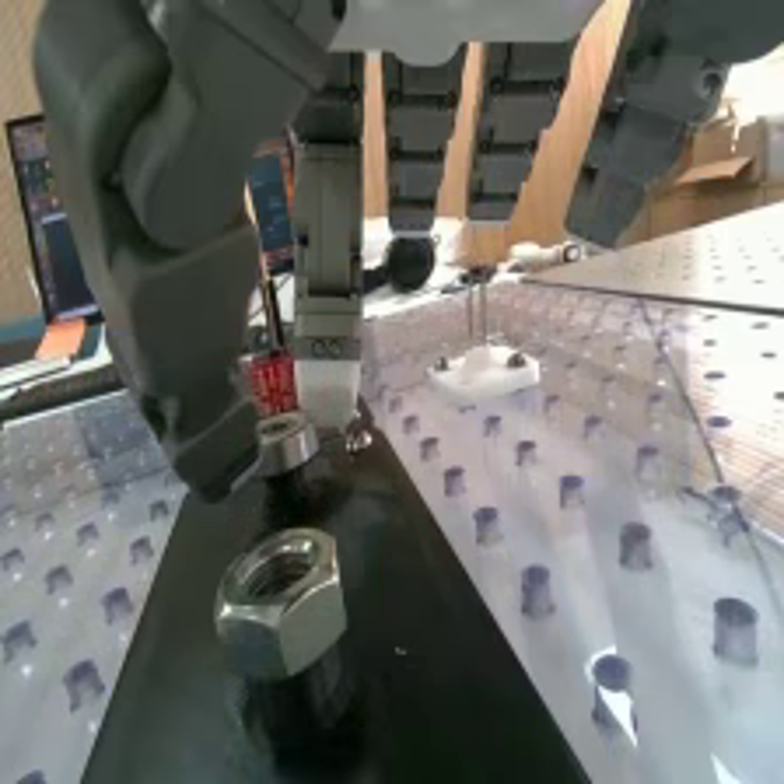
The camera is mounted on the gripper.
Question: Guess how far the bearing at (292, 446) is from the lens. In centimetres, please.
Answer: 13.4cm

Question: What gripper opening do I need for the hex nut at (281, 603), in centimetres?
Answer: 1.8cm

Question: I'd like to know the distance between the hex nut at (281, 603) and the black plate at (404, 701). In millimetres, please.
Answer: 22mm

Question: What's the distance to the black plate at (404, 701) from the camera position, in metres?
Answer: 0.073m

